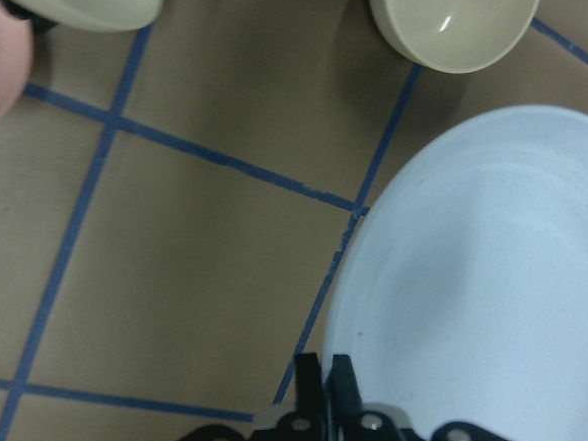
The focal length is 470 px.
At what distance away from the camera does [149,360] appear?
433mm

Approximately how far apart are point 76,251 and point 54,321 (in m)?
0.065

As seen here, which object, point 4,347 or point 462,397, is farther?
point 4,347

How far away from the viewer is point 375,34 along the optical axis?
1.389 ft

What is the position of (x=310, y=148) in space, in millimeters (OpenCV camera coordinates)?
(15, -66, 432)

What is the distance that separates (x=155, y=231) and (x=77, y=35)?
164 mm

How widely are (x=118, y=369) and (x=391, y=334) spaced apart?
31.5 centimetres

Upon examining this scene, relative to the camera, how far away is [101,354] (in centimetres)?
41.6

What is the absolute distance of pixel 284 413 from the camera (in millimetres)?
122

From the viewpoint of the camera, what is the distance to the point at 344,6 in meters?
0.407

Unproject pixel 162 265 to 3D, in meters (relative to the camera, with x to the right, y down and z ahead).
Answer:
(-0.116, 0.039, 0.414)

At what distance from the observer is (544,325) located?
22.1 cm

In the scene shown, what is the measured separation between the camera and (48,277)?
0.383m

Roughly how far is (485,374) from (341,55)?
0.300 m

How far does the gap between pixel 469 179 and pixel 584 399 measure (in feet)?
0.404

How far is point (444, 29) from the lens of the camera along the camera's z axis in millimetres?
423

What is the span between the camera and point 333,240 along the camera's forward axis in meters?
0.467

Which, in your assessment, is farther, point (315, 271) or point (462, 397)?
point (315, 271)

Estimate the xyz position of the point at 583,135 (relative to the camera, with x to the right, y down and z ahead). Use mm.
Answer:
(122, -36, 199)

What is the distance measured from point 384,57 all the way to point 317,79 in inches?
2.71

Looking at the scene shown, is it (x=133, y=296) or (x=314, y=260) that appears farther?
(x=314, y=260)

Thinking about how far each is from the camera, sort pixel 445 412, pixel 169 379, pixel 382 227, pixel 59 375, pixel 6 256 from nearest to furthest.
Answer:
pixel 382 227
pixel 445 412
pixel 6 256
pixel 59 375
pixel 169 379

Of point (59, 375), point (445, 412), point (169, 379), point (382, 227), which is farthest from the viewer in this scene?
point (169, 379)
